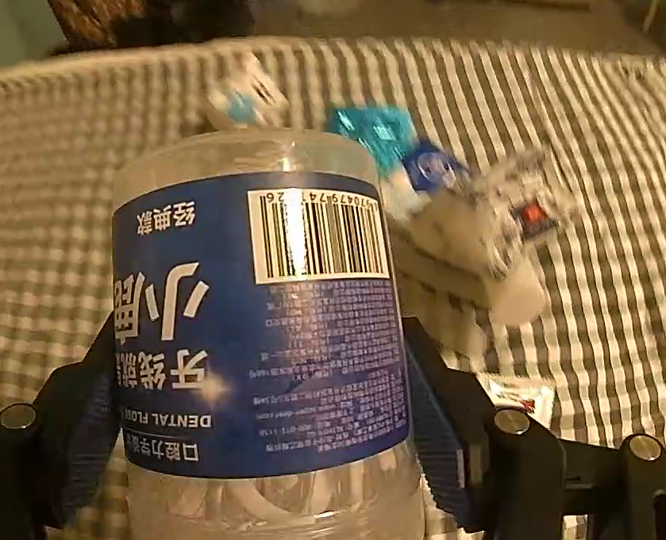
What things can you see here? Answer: There is a clear container with a blue label, a gripper, a shiny teal packet, some other small packets and white items, and a checked cloth.
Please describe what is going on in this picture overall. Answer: A gripper with dark jaws is holding a clear plastic container upside down, with its blue label facing the camera. Behind it, several small packets and other items lie on a checked cloth.
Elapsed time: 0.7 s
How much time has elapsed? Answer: The elapsed time is 0.7 s.
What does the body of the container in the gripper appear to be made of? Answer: Clear plastic
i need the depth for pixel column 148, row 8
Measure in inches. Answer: 52.7 in
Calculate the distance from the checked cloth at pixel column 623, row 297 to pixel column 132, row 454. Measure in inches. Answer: 13.3 in
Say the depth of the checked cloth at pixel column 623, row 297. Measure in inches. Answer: 12.4 in
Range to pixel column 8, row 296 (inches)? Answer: 12.6 in
